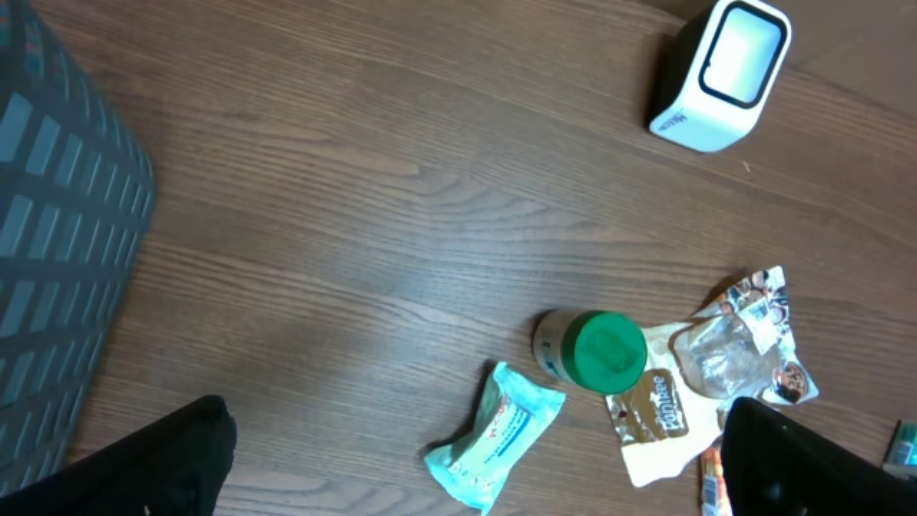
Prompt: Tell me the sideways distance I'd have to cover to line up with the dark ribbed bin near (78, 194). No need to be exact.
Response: 208mm to the left

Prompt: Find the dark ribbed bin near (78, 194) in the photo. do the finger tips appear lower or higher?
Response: lower

